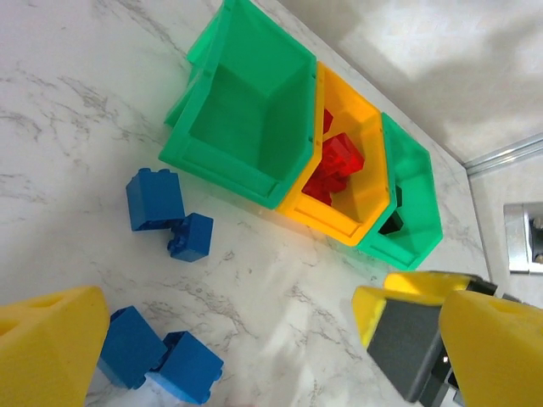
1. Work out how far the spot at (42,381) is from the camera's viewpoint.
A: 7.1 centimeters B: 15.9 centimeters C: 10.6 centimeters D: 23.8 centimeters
A
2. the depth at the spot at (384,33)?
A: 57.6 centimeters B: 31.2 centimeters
A
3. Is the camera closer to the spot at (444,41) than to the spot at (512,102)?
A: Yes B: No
A
